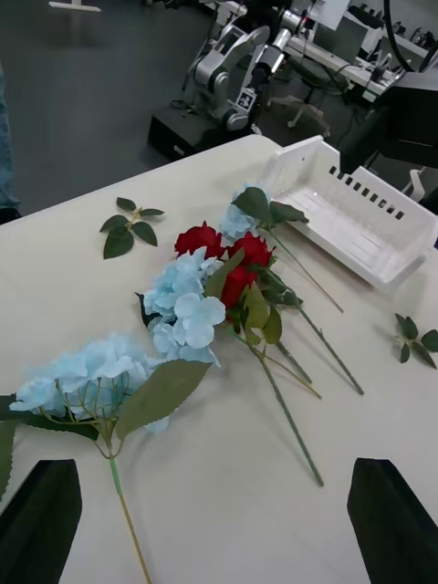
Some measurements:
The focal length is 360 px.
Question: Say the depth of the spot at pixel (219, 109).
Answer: 217.7 centimetres.

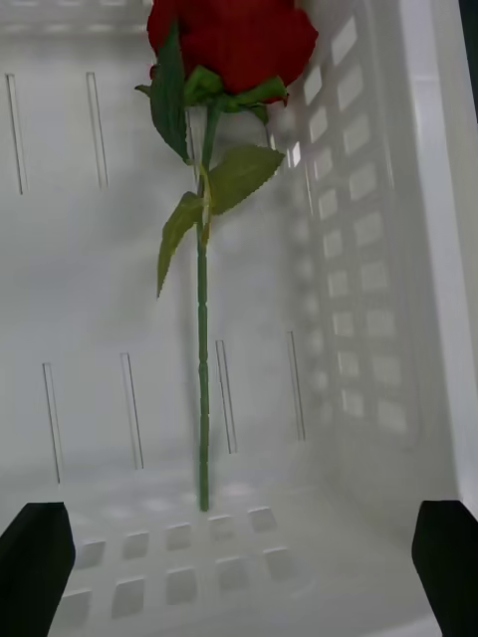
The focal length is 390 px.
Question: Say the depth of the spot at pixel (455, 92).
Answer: 28.8 centimetres.

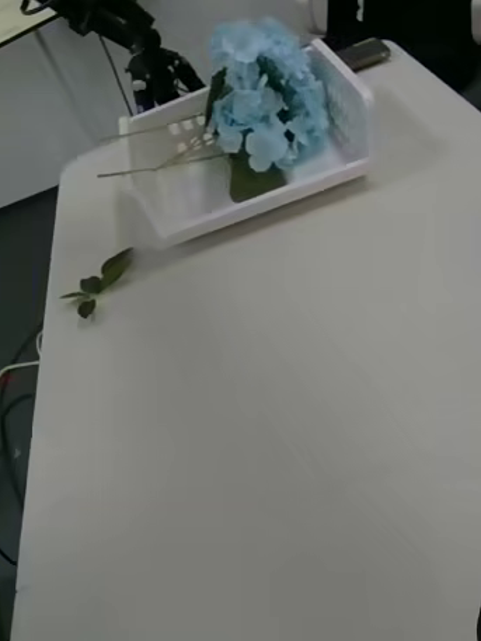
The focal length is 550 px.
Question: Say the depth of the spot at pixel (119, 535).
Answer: 54.8 centimetres.

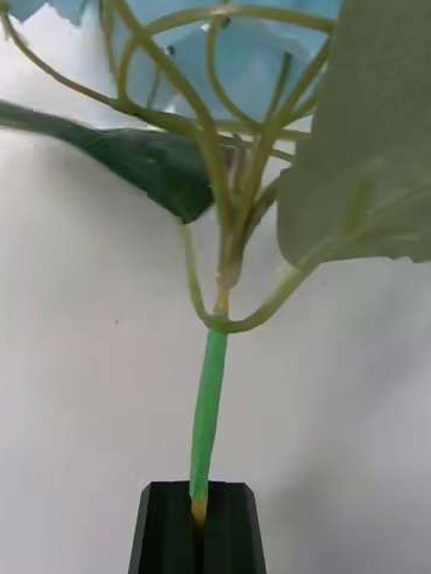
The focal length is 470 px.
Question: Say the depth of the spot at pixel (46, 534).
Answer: 15.3 centimetres.

